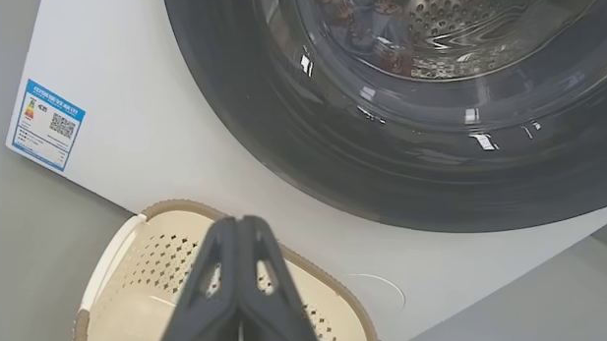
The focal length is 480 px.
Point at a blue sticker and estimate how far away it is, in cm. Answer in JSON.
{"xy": [50, 123], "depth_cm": 53.2}
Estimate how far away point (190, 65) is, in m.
0.415
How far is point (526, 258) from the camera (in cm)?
51.6
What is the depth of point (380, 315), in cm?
61.4
